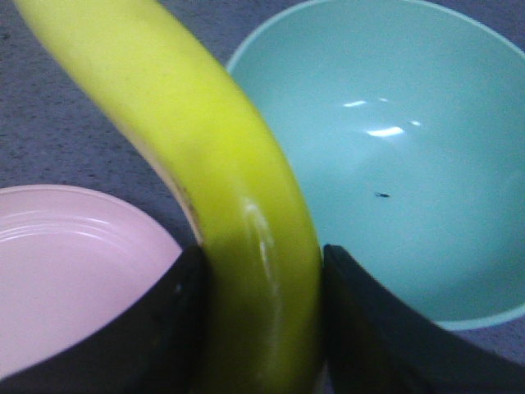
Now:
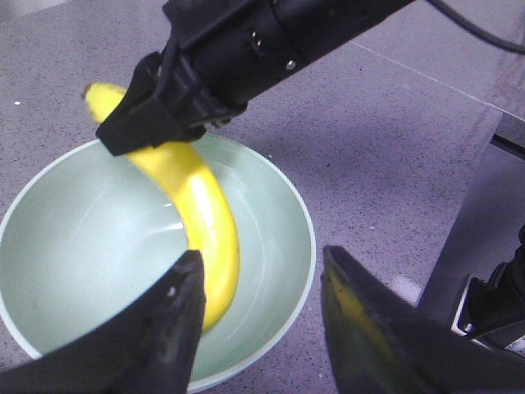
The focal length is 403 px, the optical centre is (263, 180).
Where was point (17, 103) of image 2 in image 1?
out of view
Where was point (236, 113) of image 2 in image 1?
moved
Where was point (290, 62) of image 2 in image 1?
moved
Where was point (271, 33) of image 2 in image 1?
moved
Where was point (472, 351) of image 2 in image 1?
on the gripper
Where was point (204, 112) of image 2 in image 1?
moved
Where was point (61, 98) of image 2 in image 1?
out of view
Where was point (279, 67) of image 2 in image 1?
moved
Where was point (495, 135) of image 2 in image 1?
out of view
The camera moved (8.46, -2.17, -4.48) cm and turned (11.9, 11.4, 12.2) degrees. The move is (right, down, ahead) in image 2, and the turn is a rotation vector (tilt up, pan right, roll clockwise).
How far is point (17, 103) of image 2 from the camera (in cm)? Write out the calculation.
Match in image 1: out of view, so can't triangulate
Depth by eye: about 43.9 cm
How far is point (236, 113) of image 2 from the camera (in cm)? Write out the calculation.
Match in image 1: it moved, so can't triangulate
Depth by eye: about 22.9 cm
